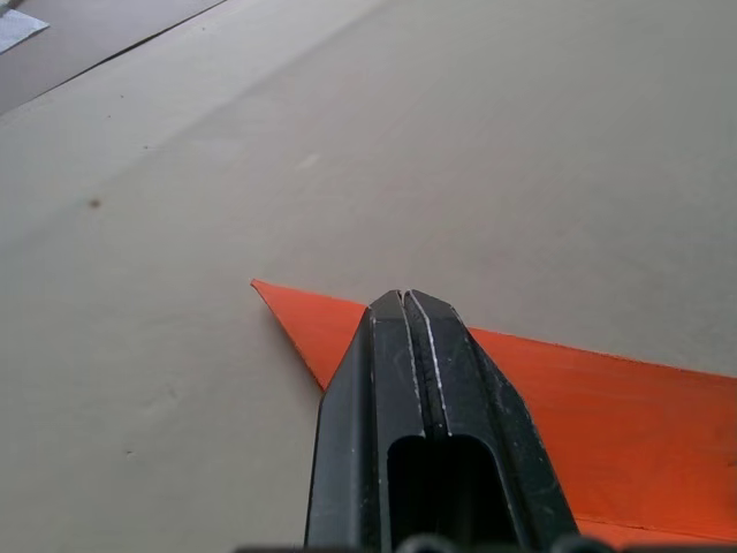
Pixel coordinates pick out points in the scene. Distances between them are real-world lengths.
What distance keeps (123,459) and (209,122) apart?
0.12 m

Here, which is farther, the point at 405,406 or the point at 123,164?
the point at 123,164

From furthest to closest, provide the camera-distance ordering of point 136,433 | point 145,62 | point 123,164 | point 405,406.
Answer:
1. point 145,62
2. point 123,164
3. point 136,433
4. point 405,406

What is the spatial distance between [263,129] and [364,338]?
0.391 ft

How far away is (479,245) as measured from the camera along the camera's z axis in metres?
0.14

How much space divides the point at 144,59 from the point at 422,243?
0.14 meters

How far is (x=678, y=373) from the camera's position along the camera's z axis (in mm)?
112

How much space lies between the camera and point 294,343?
0.389 ft

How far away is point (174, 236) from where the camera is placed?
0.455ft

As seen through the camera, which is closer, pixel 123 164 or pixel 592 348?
pixel 592 348

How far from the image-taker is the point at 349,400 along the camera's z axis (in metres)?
0.06

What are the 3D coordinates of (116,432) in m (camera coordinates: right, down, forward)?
(-0.059, 0.037, 0.106)

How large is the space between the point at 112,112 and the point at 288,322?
114 millimetres

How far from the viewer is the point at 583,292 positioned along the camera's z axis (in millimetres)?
128

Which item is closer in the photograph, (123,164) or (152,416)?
(152,416)

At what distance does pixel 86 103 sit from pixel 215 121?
1.99 inches

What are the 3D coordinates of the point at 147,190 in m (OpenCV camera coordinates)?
(-0.072, -0.027, 0.148)

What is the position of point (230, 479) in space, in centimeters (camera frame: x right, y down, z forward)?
(-3.1, 4.6, 10.1)

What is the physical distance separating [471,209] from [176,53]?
14.2 centimetres

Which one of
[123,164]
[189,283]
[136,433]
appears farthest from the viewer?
[123,164]

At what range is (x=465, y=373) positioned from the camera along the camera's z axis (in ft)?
0.22

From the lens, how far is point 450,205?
0.15 meters

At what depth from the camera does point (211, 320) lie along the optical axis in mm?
123
